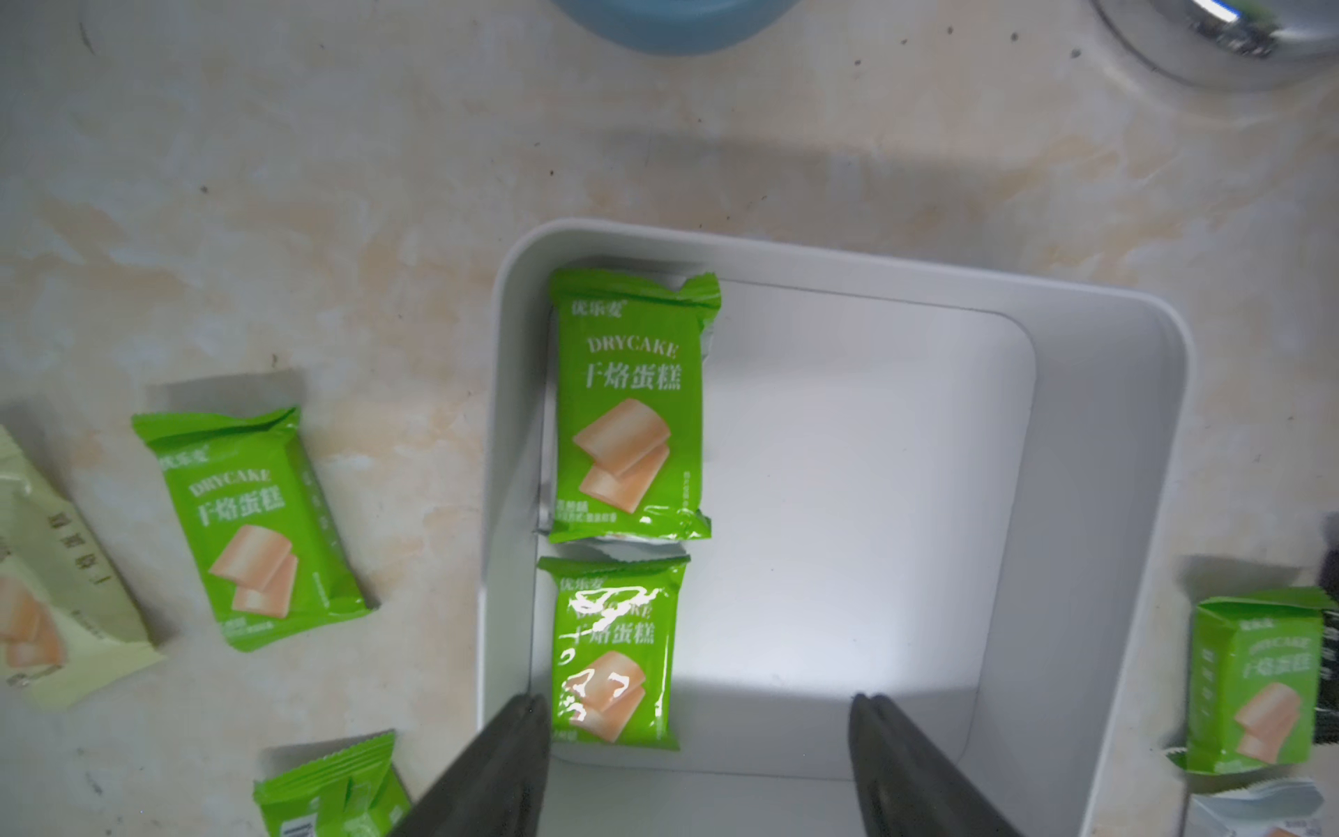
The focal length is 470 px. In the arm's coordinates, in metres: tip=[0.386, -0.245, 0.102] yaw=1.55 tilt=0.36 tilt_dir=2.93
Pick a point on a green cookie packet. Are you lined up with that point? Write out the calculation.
Green cookie packet: at (616, 608)
Going straight down, the gripper lands at: (666, 572)
Offset right in the image ≈ -0.017 m
Offset up in the image ≈ -0.010 m
Image right, in the arm's axes = (cos(yaw), sin(yaw)) = (cos(1.55), sin(1.55)) = (0.021, 1.000)
Image up, in the arm's axes = (-sin(yaw), cos(yaw)) = (-1.000, 0.021)
Move = offset right · image right + offset up · image up = -0.017 · (0.021, 1.000) + (-0.010) · (-1.000, 0.021) = (0.010, -0.017) m
Goal = tip + move = (0.386, -0.245) + (0.010, -0.017) = (0.396, -0.262) m
Distance to move = √(0.010² + (-0.017)²) = 0.01972 m
Lined up (within 0.02 m)? 0.01972 < 0.02, so yes
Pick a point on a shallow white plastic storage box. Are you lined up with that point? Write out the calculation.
Shallow white plastic storage box: at (946, 413)
Going straight down, the gripper lands at: (666, 572)
Offset right in the image ≈ 0.105 m
Offset up in the image ≈ 0.048 m
Image right, in the arm's axes = (cos(yaw), sin(yaw)) = (cos(1.55), sin(1.55)) = (0.021, 1.000)
Image up, in the arm's axes = (-sin(yaw), cos(yaw)) = (-1.000, 0.021)
Move = offset right · image right + offset up · image up = 0.105 · (0.021, 1.000) + 0.048 · (-1.000, 0.021) = (-0.046, 0.106) m
Goal = tip + move = (0.386, -0.245) + (-0.046, 0.106) = (0.340, -0.139) m
Distance to move = √((-0.046)² + 0.106²) = 0.116 m
Lined up (within 0.02 m)? 0.116 ≥ 0.02, so no
